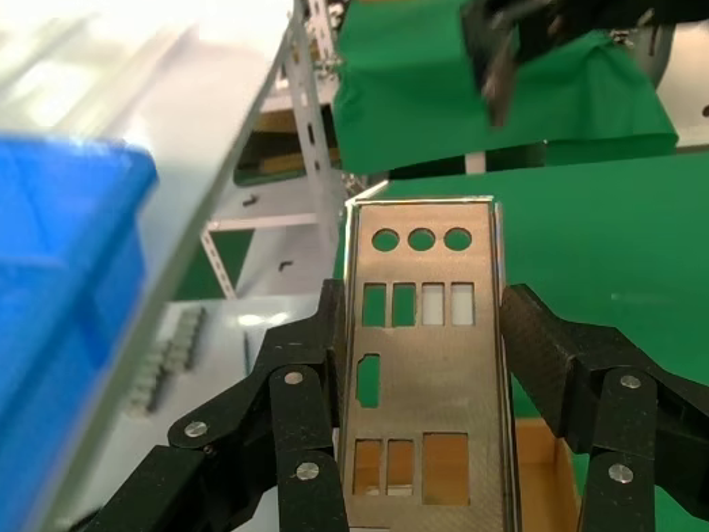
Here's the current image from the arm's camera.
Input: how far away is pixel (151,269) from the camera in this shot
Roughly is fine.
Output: 0.3 m.
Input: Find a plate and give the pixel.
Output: (424,386)
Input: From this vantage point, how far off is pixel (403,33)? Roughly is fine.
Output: 1.3 m.
